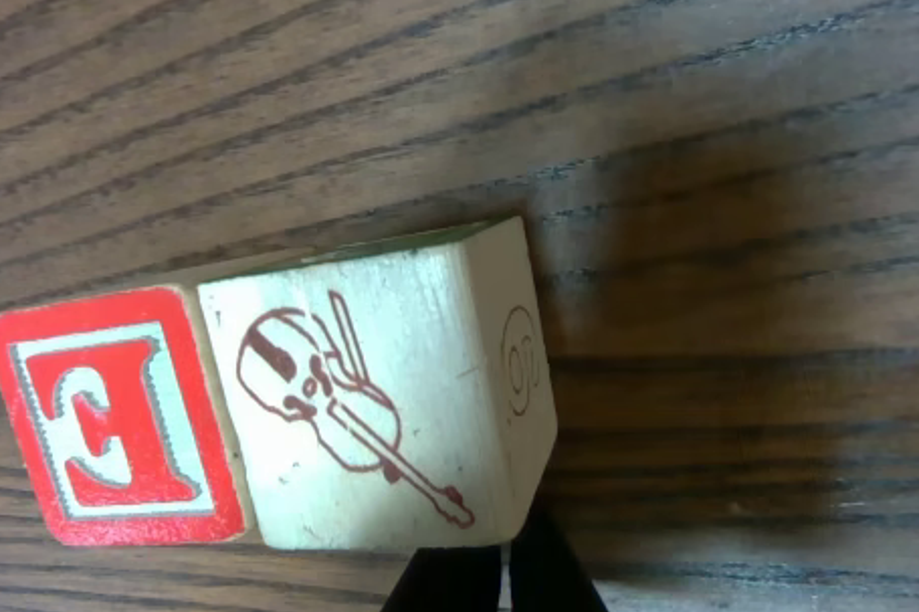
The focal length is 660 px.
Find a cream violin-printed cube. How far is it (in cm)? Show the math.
Location: (378, 348)
Endpoints: (358, 248), (413, 546)
Span in the image = √((413 − 358)² + (546 − 248)²) = 303 px
Real span ≈ 3.1 cm
Depth = focal length × real span / span in the image = 660 × 3.1 / 303 = 6.8 cm
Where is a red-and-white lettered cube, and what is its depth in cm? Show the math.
Location: (126, 441)
Endpoints: (85, 299), (152, 543)
Span in the image = √((152 − 85)² + (543 − 299)²) = 253 px
Real span ≈ 2.9 cm
Depth = focal length × real span / span in the image = 660 × 2.9 / 253 = 7.6 cm
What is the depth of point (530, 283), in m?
0.084
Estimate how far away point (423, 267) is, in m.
0.060
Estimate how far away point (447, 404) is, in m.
0.062
